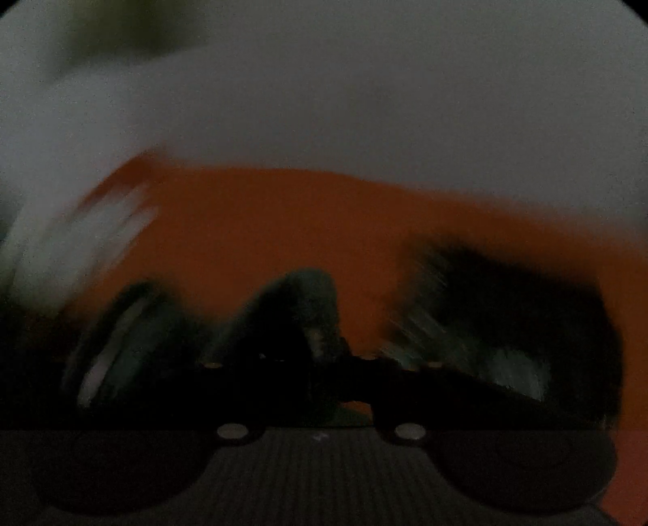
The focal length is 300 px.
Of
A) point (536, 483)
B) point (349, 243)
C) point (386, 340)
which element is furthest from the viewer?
point (349, 243)

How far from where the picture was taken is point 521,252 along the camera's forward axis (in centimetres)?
33.9

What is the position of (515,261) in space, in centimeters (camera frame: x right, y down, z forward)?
(21.9, -1.9, 30.6)

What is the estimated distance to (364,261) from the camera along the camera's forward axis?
338 mm

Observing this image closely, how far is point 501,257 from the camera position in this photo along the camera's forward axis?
1.036 feet

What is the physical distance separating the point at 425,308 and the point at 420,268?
0.06 metres

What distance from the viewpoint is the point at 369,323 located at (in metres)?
0.27

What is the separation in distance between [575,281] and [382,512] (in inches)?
14.60

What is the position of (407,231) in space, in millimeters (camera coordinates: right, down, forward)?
(104, -62, 386)

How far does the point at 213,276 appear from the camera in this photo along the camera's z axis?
13.21 inches

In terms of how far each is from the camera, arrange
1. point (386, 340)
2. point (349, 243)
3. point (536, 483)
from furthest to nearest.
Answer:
point (349, 243) → point (386, 340) → point (536, 483)

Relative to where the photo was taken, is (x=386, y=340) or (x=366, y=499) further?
(x=386, y=340)

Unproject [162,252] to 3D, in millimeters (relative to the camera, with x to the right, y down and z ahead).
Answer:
(-240, -38, 391)

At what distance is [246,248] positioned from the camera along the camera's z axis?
37.9 cm

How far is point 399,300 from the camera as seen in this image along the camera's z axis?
0.937 feet

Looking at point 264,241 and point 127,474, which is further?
point 264,241

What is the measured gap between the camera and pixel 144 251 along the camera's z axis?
1.318 ft

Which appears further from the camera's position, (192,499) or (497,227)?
(497,227)

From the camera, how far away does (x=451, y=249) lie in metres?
0.34

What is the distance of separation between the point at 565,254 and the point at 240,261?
43.9 cm

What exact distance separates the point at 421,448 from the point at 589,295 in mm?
343

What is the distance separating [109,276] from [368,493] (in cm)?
45.8

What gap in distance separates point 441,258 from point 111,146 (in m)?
0.99
